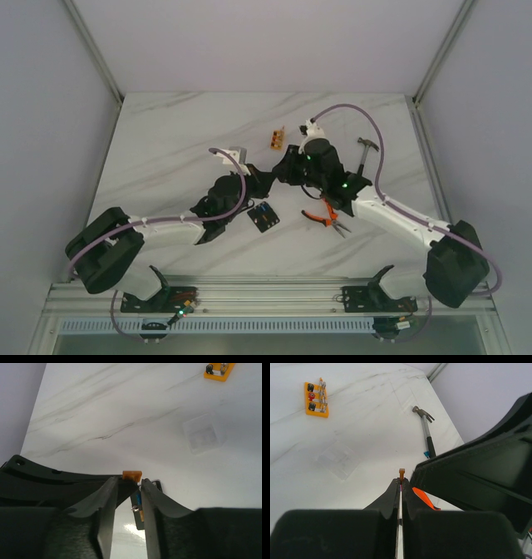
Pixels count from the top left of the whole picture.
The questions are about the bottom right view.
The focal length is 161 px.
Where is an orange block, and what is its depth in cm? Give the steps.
Pixel: (316, 394)
Endpoints: (305, 398), (326, 397)
Apparent size = √((326 - 305)² + (398 - 397)²) = 21 px
Actual size ≈ 3.9 cm
Distance from the camera = focal length × actual size / apparent size = 161 × 3.9 / 21 = 29.9 cm
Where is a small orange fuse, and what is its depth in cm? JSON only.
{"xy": [402, 473], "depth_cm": 14.5}
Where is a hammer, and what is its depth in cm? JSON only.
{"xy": [426, 431], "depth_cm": 49.0}
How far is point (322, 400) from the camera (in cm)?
31.6
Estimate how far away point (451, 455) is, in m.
0.118
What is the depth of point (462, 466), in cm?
11.2
